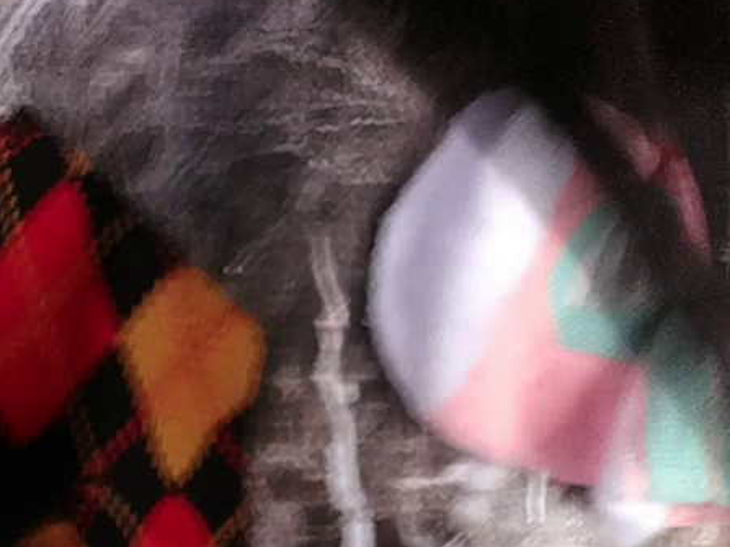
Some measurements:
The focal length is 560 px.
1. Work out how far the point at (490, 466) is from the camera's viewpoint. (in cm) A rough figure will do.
13
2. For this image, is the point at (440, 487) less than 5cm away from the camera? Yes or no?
no
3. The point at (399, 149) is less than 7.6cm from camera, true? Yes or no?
no
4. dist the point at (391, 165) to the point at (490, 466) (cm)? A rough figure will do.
8
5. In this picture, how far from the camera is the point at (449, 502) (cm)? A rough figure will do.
13
